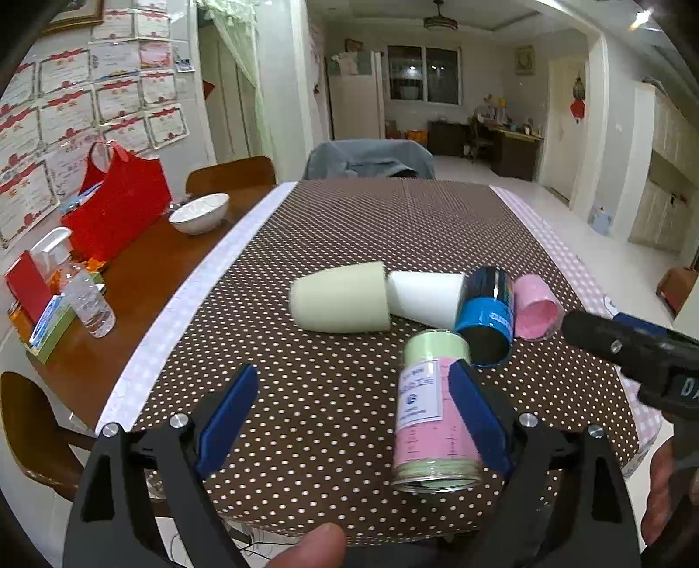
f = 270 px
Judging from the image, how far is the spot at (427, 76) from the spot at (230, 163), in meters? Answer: Close to 4.537 m.
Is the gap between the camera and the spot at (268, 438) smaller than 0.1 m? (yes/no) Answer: no
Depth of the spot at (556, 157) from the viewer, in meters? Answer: Approximately 2.680 m.
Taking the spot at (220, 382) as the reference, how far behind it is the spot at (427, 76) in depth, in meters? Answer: By about 3.201 m.
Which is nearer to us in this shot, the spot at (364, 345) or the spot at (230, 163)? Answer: I'd say the spot at (364, 345).
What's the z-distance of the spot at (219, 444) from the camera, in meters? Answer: Maybe 0.070 m.
